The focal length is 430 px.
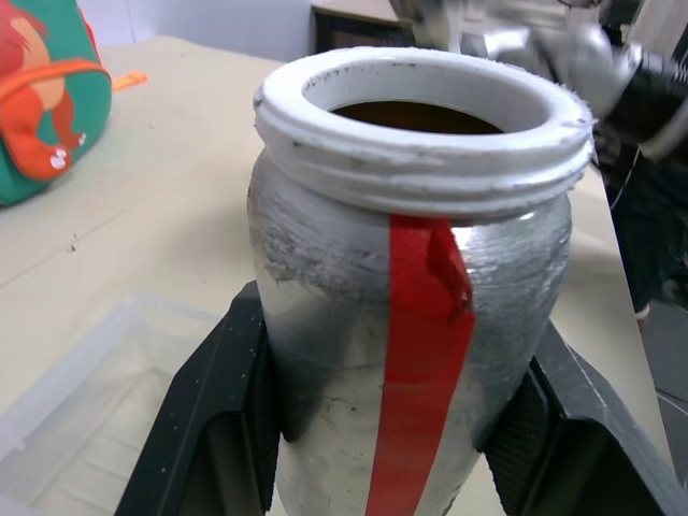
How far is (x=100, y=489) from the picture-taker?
17.7 cm

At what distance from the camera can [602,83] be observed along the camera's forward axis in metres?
0.287

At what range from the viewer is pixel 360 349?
0.056 metres

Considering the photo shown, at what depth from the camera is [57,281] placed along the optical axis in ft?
0.909

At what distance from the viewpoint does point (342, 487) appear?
0.072 meters

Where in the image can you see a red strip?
(421,345)

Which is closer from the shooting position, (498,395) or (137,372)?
(498,395)

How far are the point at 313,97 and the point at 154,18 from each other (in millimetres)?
852

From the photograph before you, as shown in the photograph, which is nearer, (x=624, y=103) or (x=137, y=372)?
(x=137, y=372)

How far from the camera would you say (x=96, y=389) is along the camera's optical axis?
0.703ft

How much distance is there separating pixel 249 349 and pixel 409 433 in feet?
0.089

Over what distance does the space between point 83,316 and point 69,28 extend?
24.3 cm

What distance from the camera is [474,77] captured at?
2.53 inches

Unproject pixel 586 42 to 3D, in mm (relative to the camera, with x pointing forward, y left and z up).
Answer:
(276, -160, 144)

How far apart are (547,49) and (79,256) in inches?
13.87

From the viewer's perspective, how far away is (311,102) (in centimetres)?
6.1

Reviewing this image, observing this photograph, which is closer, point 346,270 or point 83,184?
point 346,270

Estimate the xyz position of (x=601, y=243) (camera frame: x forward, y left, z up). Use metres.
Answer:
(0.363, -0.223, 0.014)
